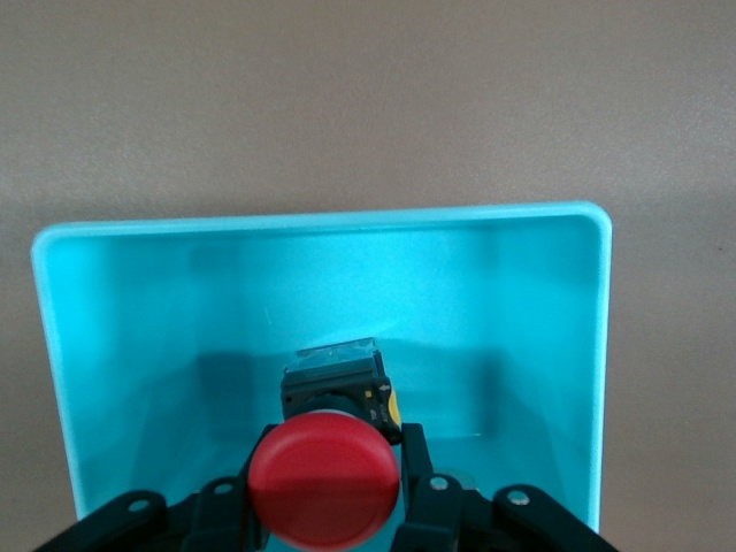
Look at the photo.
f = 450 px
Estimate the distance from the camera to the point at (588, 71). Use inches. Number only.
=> 6.6
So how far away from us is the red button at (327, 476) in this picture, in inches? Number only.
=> 4.5
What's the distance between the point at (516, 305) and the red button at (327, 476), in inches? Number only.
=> 3.6
